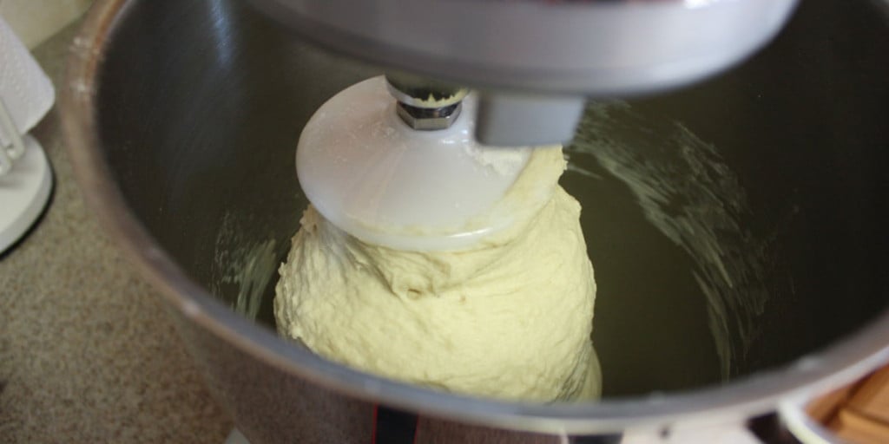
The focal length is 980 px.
The bread dough at (456, 302) sits 40.5 cm from the camera.
In reality, the bread dough at (456, 302) is 13.2 cm wide.
In this image, the depth of the metal screw on mixer is roughly 36.0 cm.
